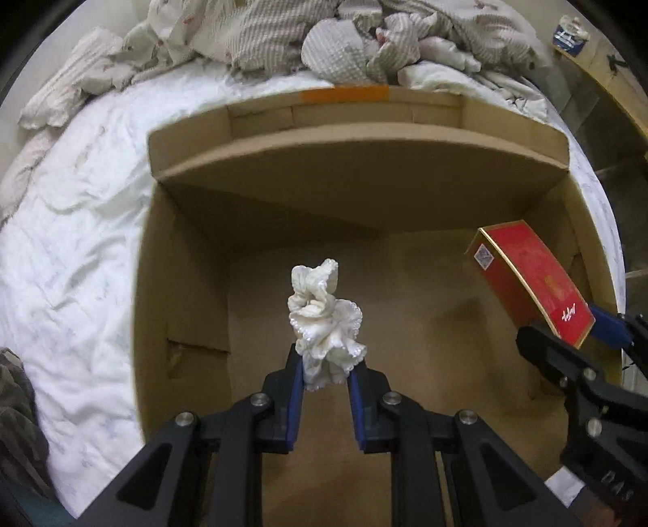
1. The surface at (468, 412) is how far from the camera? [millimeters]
66 millimeters
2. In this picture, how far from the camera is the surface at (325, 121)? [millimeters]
239 millimeters
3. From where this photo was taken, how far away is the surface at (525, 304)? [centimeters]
9.5 centimeters
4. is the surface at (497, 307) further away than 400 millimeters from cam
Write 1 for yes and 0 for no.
0
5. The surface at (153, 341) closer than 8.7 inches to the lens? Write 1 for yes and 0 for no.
1
